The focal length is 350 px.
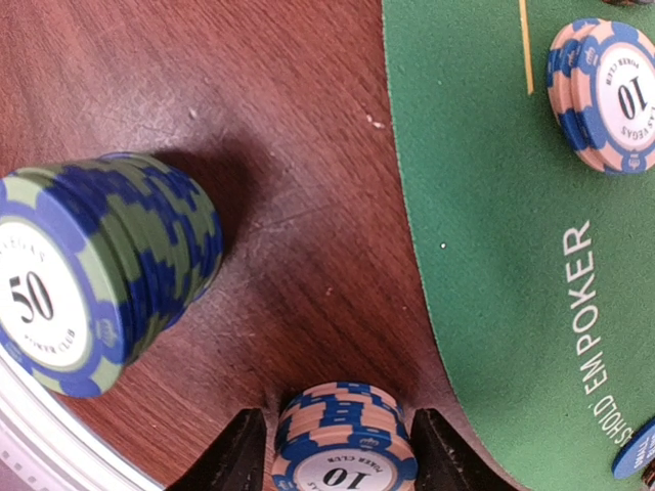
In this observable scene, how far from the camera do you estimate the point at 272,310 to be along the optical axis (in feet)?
0.293

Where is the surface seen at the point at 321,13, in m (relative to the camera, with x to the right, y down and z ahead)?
(-0.002, -0.053, 0.068)

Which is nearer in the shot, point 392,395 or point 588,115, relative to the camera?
point 588,115

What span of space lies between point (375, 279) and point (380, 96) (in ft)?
0.146

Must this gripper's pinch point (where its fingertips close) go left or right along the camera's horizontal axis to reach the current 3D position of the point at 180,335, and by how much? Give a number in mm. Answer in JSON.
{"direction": "left", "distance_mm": 46}

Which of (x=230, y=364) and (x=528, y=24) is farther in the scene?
(x=230, y=364)

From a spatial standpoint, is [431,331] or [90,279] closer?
[90,279]

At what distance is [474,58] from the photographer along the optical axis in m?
0.069

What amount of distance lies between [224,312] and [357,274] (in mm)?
37

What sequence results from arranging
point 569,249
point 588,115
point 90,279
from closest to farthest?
point 90,279, point 588,115, point 569,249

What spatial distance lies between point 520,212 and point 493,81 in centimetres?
3.3

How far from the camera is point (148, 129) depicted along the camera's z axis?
76 mm

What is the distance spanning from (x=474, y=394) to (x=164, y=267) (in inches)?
3.72

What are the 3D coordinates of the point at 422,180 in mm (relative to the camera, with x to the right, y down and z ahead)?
(21, -14, 77)

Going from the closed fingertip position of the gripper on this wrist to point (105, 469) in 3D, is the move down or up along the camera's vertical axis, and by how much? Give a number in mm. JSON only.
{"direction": "down", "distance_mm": 52}

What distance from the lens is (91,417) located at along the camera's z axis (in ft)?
0.346

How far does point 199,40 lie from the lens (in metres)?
0.069

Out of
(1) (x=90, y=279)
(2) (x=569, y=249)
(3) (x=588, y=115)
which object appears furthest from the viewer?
(2) (x=569, y=249)

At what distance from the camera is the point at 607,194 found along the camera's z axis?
0.253ft

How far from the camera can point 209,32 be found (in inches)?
2.71

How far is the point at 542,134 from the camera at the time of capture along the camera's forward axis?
0.073 m

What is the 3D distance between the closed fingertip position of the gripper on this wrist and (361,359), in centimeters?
2.3

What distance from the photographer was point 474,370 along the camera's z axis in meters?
0.093

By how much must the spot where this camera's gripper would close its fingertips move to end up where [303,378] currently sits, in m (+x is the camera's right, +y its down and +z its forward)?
(-0.010, -0.015, 0.004)

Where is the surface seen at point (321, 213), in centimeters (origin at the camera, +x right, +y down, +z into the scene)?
(-0.3, -0.7, 8.2)

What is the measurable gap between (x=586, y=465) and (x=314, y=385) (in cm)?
14.8

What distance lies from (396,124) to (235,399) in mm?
91
